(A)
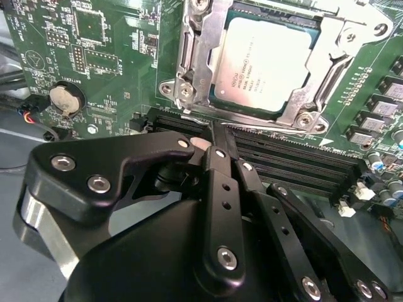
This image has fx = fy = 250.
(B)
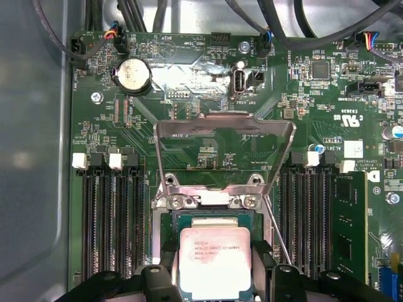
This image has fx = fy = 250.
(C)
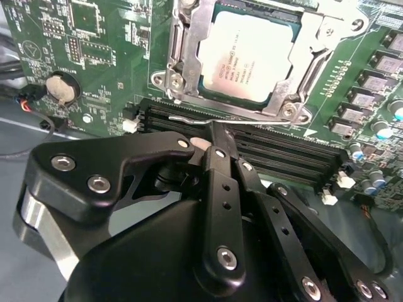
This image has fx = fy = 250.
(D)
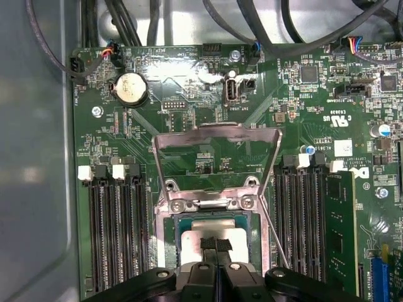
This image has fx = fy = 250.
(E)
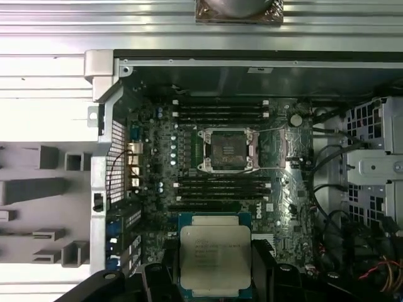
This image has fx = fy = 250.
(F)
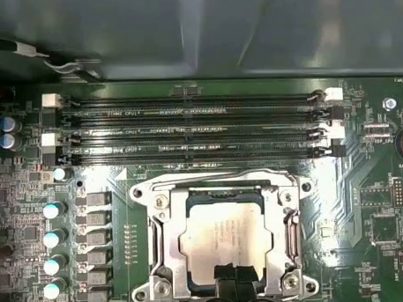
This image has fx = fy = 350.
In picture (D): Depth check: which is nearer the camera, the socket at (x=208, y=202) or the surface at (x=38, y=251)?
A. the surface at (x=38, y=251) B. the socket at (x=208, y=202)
A.
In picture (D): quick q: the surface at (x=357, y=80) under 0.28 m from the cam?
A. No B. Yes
B.
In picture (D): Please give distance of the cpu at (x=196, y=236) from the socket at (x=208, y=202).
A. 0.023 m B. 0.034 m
A.
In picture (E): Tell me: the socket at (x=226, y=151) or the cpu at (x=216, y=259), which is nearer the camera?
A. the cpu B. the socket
A.
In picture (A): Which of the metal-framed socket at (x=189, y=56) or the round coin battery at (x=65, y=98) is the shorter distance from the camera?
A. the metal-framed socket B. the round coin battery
A.
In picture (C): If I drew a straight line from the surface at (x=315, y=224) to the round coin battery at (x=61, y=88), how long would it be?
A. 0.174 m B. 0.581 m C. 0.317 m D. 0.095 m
A.
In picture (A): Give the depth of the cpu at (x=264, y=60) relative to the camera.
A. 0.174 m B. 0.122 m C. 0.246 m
B.
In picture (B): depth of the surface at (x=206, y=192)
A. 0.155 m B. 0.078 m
A.
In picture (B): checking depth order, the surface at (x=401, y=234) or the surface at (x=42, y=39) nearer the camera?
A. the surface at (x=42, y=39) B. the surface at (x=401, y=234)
A.
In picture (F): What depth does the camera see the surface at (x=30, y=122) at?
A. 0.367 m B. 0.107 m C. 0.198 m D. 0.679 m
C.
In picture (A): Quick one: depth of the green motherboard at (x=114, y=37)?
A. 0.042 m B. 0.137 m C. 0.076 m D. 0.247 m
B.
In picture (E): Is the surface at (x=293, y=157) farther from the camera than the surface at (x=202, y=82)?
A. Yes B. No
A.
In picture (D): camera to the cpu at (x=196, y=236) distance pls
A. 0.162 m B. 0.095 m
A.
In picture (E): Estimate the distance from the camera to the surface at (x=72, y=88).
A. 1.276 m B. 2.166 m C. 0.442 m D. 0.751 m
C.
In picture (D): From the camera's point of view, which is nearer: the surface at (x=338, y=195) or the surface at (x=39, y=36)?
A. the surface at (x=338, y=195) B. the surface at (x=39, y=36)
B.
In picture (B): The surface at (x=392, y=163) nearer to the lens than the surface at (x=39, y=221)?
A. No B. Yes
A.
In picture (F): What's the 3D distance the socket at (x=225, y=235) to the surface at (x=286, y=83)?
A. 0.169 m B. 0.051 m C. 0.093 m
C.
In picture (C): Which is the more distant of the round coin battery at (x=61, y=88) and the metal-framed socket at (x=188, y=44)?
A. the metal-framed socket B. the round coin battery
B.
